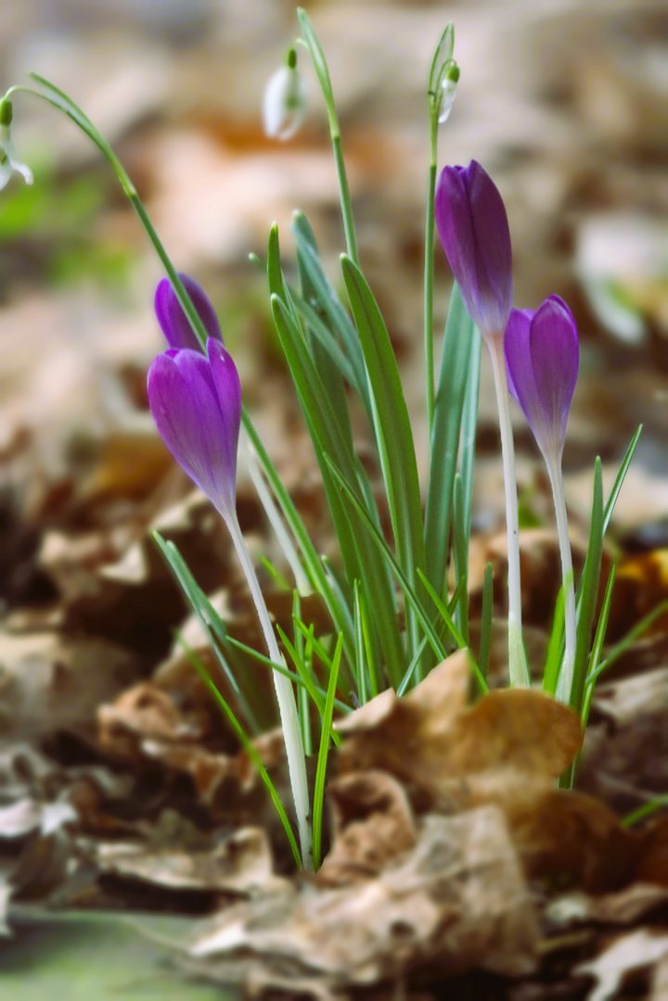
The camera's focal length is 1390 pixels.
How far into the scene is the spot at pixel x=218, y=438, counting from the camera? No need to be exact.
around 294 millimeters

Give me the depth of the white flower stem seen at x=282, y=697. No need to be exact.
around 304 millimeters

How far is the curled dry leaf seen at x=389, y=918 from me, looking through this camera? No need to be exact.
around 279 millimeters

need distance the curled dry leaf seen at x=389, y=918 to the crocus bud seen at x=477, y=245
No need to be exact.
around 139 millimeters

Distance of the crocus bud seen at x=477, y=245 from camera < 210 millimeters? (yes/no)
no

